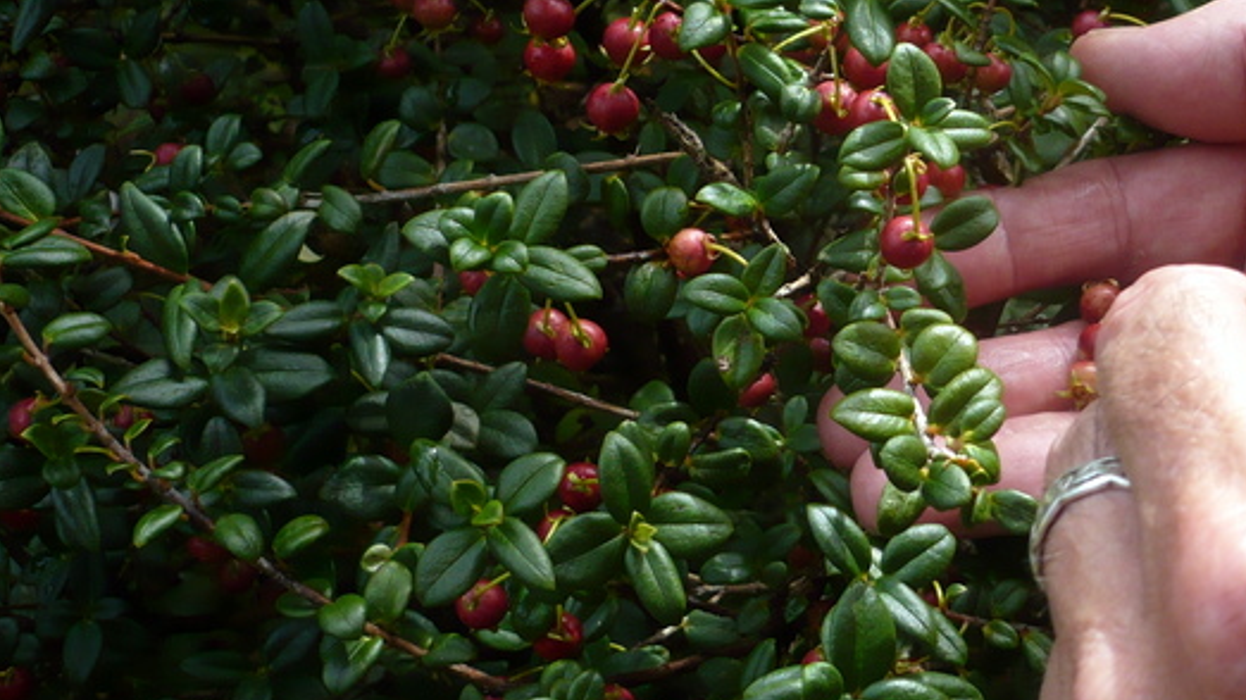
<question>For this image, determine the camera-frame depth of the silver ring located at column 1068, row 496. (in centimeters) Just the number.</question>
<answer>27.7</answer>
